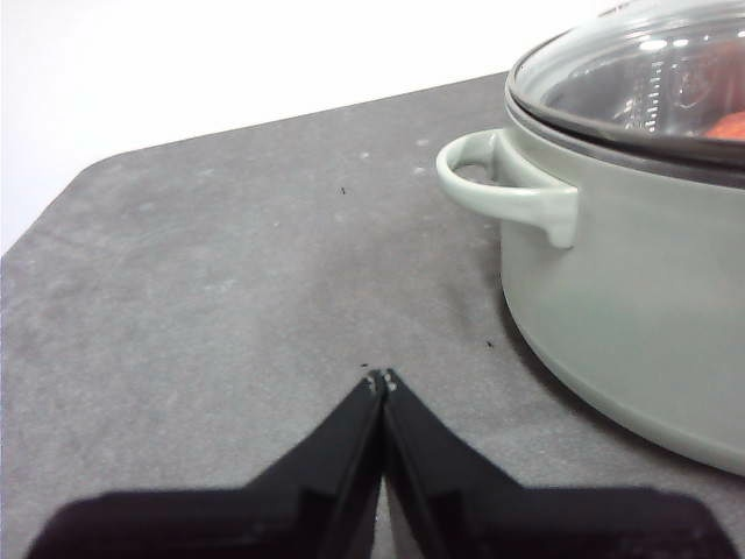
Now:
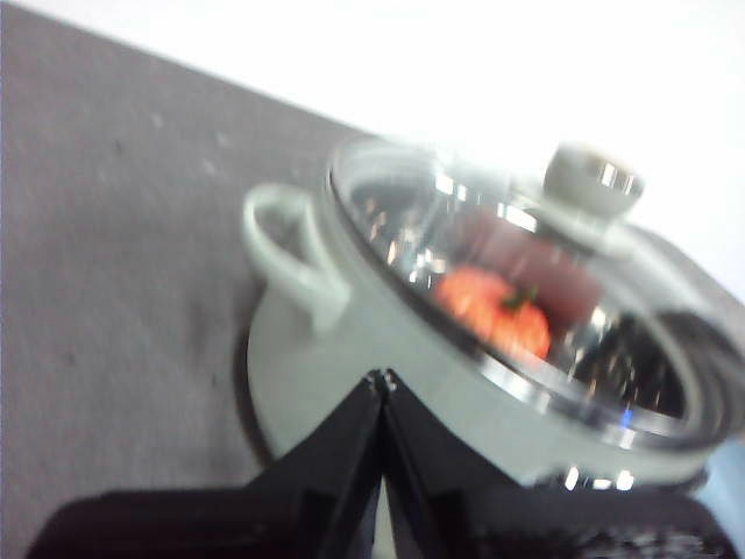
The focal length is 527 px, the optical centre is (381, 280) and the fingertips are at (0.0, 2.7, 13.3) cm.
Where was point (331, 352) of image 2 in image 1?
[585, 260]
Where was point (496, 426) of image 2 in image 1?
out of view
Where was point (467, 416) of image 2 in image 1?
out of view
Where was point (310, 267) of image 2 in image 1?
[525, 187]
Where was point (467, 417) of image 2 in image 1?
out of view
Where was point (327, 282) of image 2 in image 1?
[550, 192]
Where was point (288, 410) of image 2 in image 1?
[567, 341]
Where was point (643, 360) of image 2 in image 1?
out of view
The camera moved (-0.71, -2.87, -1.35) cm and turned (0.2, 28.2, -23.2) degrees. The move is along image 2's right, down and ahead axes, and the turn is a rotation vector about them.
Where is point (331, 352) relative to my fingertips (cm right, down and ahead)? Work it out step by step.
Match in image 1: (585, 260)
Lens distortion: small
Corrected for the turn = (585, 260) rotated by (-0.2, -28.2, 23.2) degrees = (314, 289)
Parallax in y = 289 - 352 = -63 px
Pixels from centre = 289 - 280 = 9 px
Depth = (focal length * move down - pixels from centre * move ahead) / parallax = (527 * (-2.87) - 9 * (-1.35)) / (-63) = (-1512.49 - (-12.15)) / (-63) = -1500.34 / (-63) = 23.8 cm
Right of the camera = (x - centre x) * depth / focal length = (331 - 381) * 23.8 / 527 = -2.3 cm
Down from the camera = (y - centre y) * depth / focal length = (352 - 280) * 23.8 / 527 = 3.3 cm
From the fingertips = (right, down, depth) - fingertips = (-2.3, 3.3, 23.8) - (0.0, 2.7, 13.3) = (-2.3, 0.6, 10.5) cm
Between the fingers? no
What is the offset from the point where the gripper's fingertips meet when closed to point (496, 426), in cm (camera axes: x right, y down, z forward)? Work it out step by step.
Match in image 1: out of view, so can't triangulate
Depth by eye ≈ 20.1 cm
Right of the camera = (x - centre x) * depth / focal length = (496 - 381) * 20.1 / 527 = 4.4 cm
Down from the camera = (y - centre y) * depth / focal length = (426 - 280) * 20.1 / 527 = 5.6 cm
From the fingertips = (right, down, depth) - fingertips = (4.4, 5.6, 20.1) - (0.0, 2.7, 13.3) = (4.4, 2.9, 6.8) cm
Between the fingers? no
